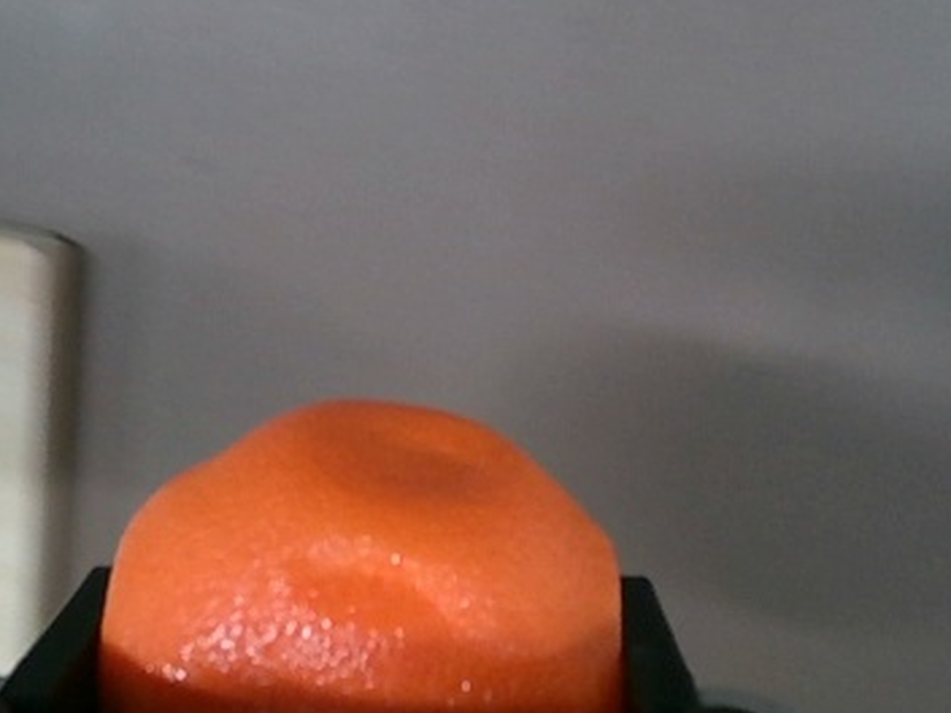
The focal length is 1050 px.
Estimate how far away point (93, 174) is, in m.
0.307
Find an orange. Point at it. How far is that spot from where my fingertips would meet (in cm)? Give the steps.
Where the fingertips would meet: at (369, 653), depth ≈ 16.4 cm
Orange: at (363, 684), depth ≈ 12.0 cm
Forward = object depth - fingertip depth = 12.0 - 16.4 = -4.4 cm
Right of the fingertips ≈ 0.2 cm
Down from the fingertips ≈ -1.3 cm
Distance = √(forward² + right² + down²) = √((-4.4)² + 0.2² + (-1.3)²) = 4.6 cm
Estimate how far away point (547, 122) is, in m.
0.283
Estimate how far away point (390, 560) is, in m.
0.124
